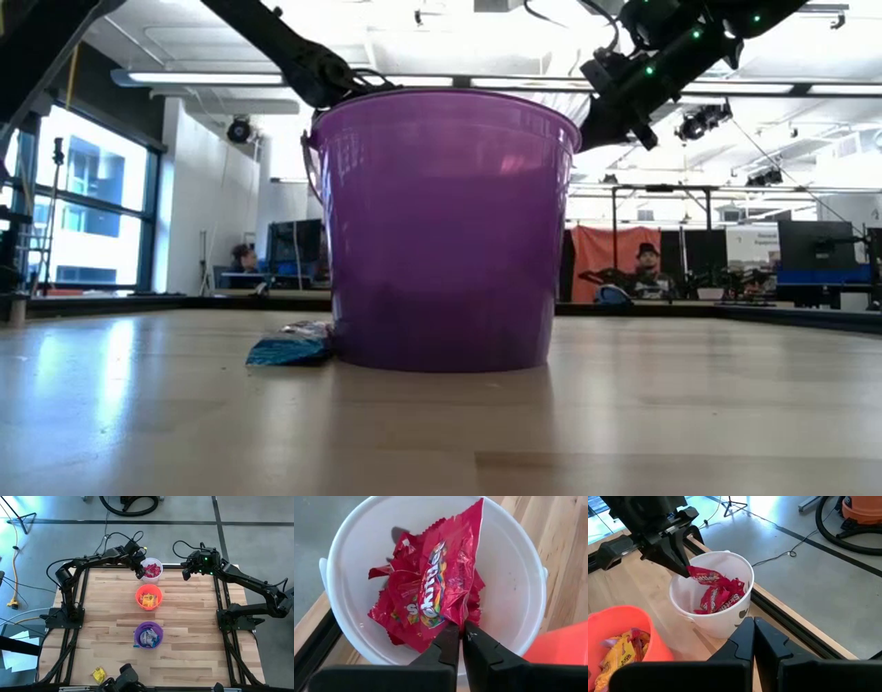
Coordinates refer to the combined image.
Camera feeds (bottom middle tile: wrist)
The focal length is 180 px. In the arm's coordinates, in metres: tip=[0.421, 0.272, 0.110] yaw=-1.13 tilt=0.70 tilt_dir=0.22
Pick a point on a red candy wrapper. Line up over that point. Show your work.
Red candy wrapper: pixel (432, 592)
Spot straight below the gripper: (435, 645)
Error right in the image ≈ -0.018 m
Error up in the image ≈ 0.024 m
Image right, in the arm's axes = (cos(yaw), sin(yaw)) = (cos(-1.13), sin(-1.13)) = (0.427, -0.904)
Image up, in the arm's axes = (-sin(yaw), cos(yaw)) = (0.904, 0.427)
Move = error right · image right + error up · image up = -0.018 · (0.427, -0.904) + 0.024 · (0.904, 0.427) = (0.014, 0.027) m
Goal = tip + move = (0.421, 0.272) + (0.014, 0.027) = (0.435, 0.299) m
Distance to move = √(0.014² + 0.027²) = 0.030 m
Lined up before the move (within 0.02 m)? 0.030 ≥ 0.02, so no
